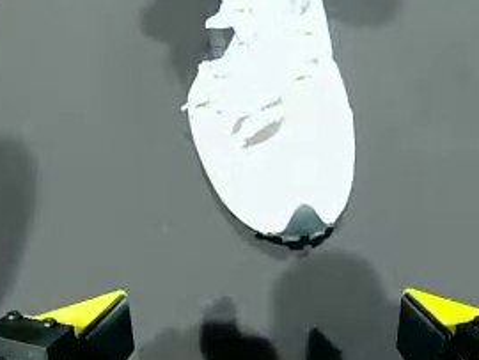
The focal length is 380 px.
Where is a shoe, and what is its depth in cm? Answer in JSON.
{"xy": [268, 93], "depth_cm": 22.4}
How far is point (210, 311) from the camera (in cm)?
22.8
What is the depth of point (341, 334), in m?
0.22
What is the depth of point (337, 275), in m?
0.24
